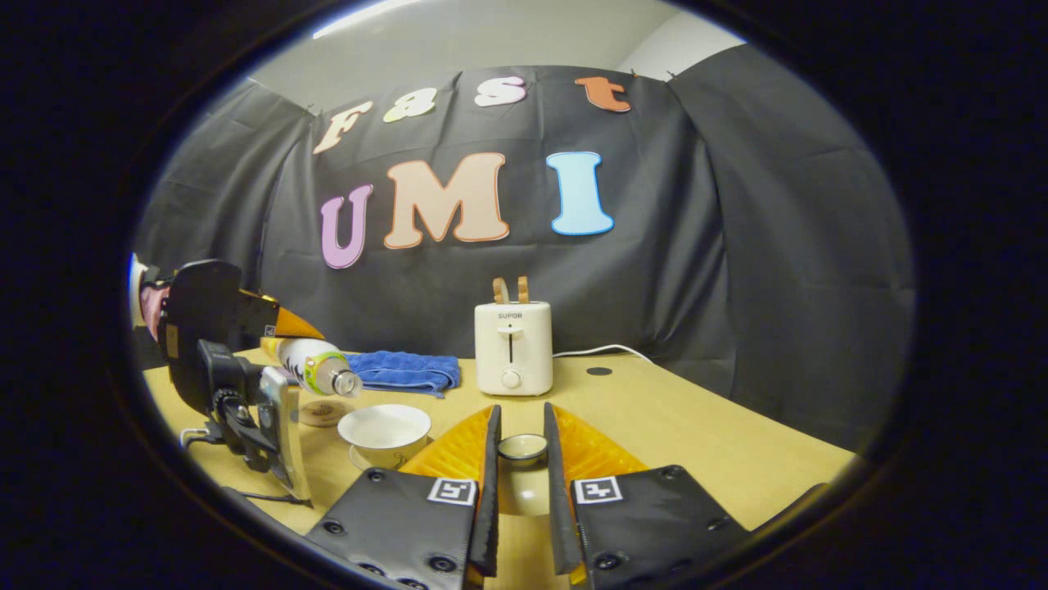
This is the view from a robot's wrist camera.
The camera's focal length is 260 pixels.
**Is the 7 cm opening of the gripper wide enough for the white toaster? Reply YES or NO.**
NO.

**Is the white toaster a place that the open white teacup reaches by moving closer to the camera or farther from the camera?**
Farther.

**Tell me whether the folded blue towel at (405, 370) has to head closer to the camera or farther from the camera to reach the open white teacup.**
Closer.

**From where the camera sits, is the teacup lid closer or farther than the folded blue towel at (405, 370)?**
Closer.

